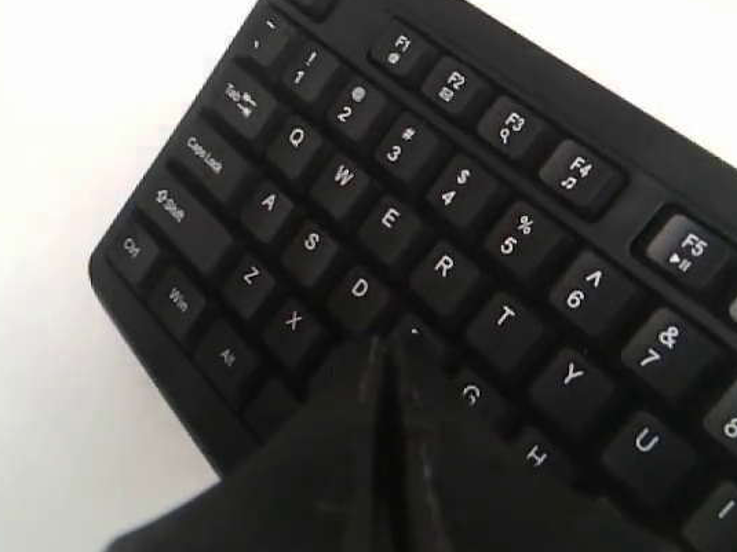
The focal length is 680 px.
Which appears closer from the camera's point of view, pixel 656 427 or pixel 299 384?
pixel 656 427

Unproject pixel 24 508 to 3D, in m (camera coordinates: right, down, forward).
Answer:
(-0.120, 0.081, 0.247)

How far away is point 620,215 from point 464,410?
0.082 meters

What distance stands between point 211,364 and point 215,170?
5.7 centimetres

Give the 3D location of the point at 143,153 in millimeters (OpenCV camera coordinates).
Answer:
(-78, -43, 237)

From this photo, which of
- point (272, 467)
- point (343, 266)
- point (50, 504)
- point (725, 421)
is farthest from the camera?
point (50, 504)

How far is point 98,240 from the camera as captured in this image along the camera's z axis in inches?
9.47

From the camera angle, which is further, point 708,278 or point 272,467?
point 708,278

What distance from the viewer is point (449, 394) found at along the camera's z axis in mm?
94

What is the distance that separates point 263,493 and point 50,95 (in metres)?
0.238

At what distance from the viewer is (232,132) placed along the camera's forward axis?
20.2 centimetres

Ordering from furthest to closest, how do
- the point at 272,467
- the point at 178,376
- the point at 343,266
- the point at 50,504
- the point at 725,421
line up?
the point at 50,504
the point at 178,376
the point at 343,266
the point at 725,421
the point at 272,467

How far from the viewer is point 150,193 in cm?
21.5

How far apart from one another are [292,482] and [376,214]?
112 millimetres

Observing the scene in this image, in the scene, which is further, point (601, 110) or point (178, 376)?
point (178, 376)

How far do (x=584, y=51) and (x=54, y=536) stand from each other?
229 millimetres

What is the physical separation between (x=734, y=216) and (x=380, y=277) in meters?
0.082

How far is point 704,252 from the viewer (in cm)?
14.2

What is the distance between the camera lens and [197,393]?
20.5cm

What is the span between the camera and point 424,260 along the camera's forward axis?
16.9 cm

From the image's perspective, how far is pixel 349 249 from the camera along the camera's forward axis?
181mm

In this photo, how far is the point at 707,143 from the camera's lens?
16.3 cm

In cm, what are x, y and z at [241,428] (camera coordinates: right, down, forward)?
(-3.6, 4.3, 19.5)
